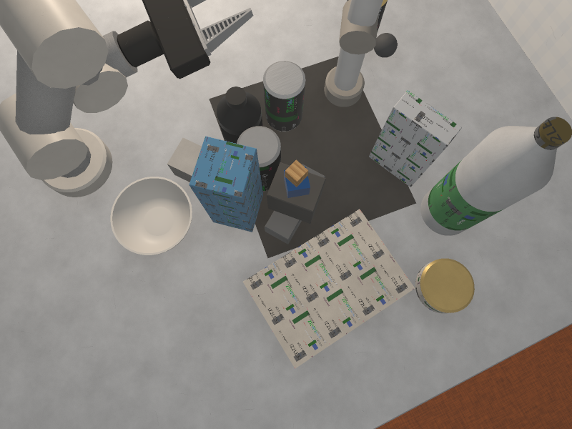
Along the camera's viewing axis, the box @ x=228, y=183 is 544 millimetres out.
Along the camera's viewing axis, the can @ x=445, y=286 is 675 millimetres out.
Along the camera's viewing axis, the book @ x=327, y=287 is 681 millimetres out.
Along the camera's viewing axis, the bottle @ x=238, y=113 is 646 millimetres out.
